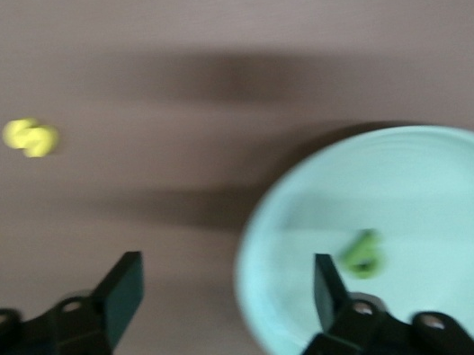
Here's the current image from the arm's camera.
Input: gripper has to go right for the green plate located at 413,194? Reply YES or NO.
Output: YES.
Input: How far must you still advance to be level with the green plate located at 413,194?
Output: 0.059 m.
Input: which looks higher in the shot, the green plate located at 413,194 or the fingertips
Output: The green plate located at 413,194.
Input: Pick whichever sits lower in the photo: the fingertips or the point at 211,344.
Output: The point at 211,344.
